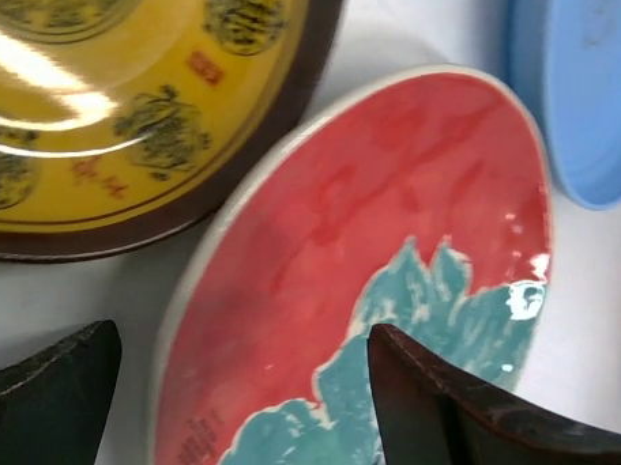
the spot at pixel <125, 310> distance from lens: 6 in
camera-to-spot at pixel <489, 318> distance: 10 in
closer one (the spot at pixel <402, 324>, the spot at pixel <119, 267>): the spot at pixel <119, 267>
